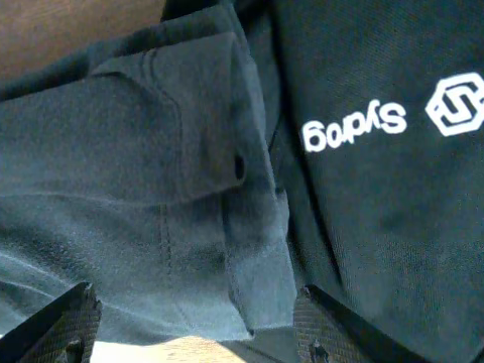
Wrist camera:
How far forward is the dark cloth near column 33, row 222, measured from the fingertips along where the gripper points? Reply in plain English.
5.6 cm ahead.
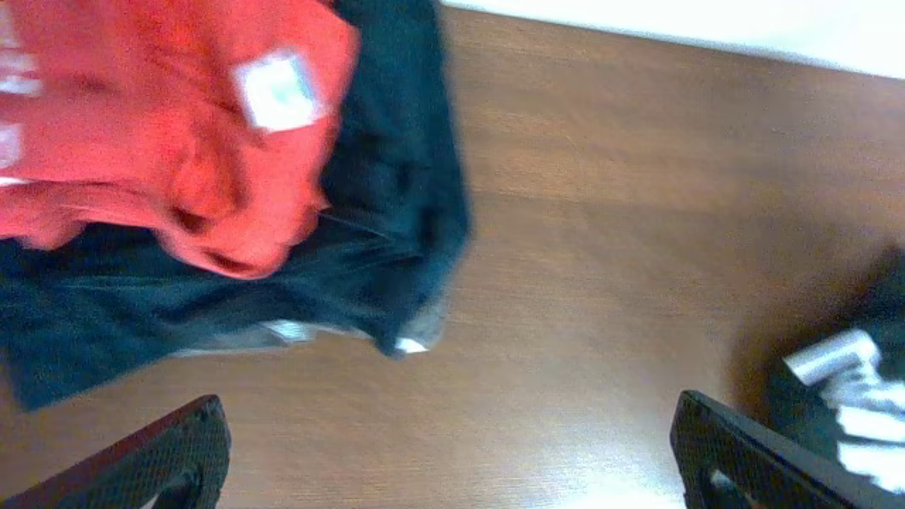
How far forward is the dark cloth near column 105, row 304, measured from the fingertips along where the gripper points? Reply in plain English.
14.5 cm ahead.
